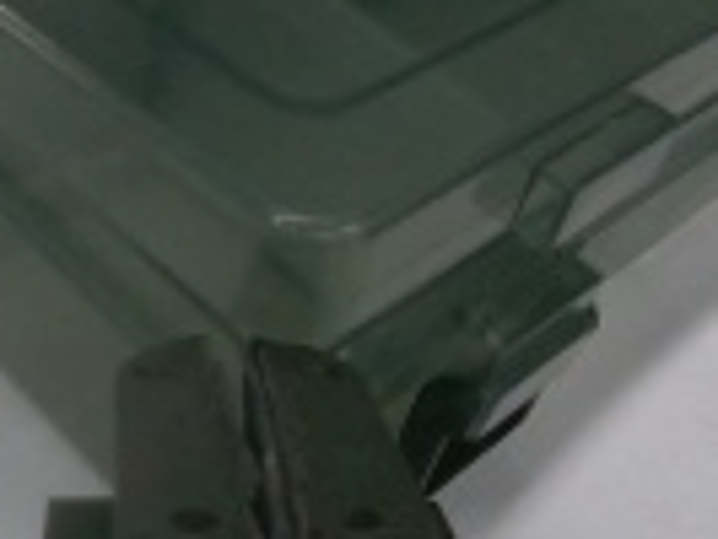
How much more distant from the viewpoint is point (x=35, y=417) than point (x=132, y=266)? Tell me briefly.
The depth of point (x=35, y=417) exceeds that of point (x=132, y=266) by 4.2 cm.
If I'm looking through this camera, how far away is point (x=396, y=277)? Tell me briefly.
Measured from the camera, point (x=396, y=277) is 9.8 cm away.
What distance separates point (x=531, y=482) from the camera? Tell me briefly.
The estimated depth of point (x=531, y=482) from the camera is 16.2 cm.
